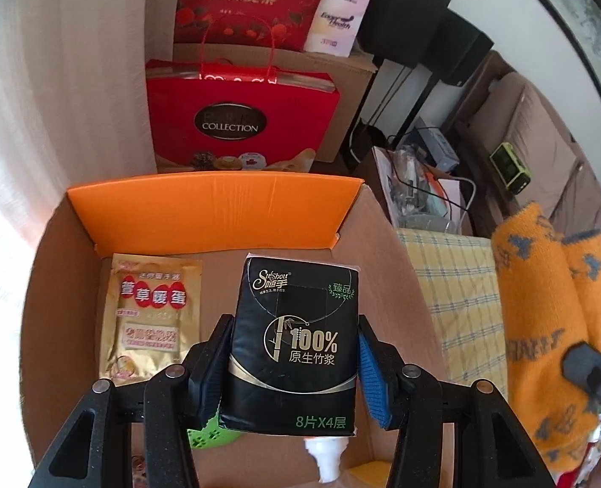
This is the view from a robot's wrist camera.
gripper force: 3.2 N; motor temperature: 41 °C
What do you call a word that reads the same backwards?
A palindrome
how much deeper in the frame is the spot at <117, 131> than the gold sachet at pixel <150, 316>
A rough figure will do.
40 mm
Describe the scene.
A gripper holds a black pack above an open cardboard box containing a gold sachet and a few other items. Behind the box are red gift packaging and a dark speaker-like object on a stand. To the right are a checked cloth, an orange patterned fabric item and a sofa.
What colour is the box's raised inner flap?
The flap is orange.
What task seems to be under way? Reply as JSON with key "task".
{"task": "moving a tissue pack into or out of a cardboard box"}
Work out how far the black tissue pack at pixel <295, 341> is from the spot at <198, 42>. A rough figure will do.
455 mm
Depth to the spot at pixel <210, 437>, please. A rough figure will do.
137 mm
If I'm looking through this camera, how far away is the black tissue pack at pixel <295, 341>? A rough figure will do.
91 mm
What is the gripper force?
3.2 N
